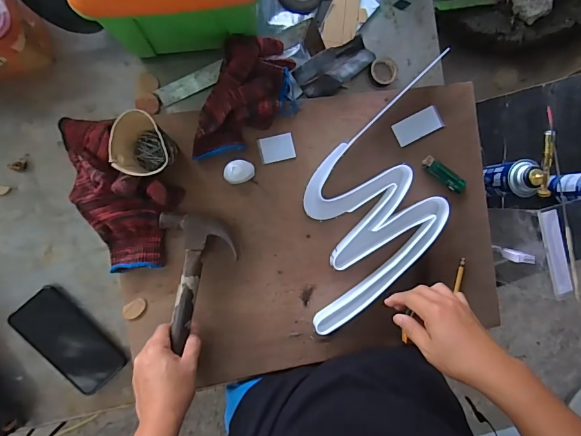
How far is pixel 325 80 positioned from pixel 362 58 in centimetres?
7.4

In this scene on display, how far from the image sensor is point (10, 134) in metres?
0.60

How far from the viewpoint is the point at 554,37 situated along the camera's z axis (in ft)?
4.22

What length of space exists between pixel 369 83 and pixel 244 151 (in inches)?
9.28

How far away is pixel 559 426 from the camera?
1.159ft

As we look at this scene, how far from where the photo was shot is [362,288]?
0.60 m

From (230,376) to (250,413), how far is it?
8.4 centimetres

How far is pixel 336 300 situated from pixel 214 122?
12.91 inches

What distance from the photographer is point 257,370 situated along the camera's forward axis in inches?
24.53

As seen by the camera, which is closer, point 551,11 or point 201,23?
point 201,23

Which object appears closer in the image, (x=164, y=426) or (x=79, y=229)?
(x=164, y=426)

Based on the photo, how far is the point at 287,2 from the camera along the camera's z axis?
605mm

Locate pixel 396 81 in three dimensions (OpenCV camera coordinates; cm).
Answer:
(17.5, -22.5, 62.4)

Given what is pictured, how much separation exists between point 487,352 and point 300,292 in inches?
11.47

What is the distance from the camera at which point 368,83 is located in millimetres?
631

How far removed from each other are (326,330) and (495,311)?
0.970 feet

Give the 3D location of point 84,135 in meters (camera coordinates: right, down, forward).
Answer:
(-0.289, -0.117, 0.579)

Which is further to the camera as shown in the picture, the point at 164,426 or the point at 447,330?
the point at 164,426

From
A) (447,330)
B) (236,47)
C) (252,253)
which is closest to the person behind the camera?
(447,330)

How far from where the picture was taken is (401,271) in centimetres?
59.4

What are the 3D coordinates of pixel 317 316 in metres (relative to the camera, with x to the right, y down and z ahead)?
(0.044, 0.154, 0.609)

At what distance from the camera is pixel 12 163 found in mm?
606

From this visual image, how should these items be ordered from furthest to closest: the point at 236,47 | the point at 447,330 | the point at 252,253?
1. the point at 252,253
2. the point at 236,47
3. the point at 447,330
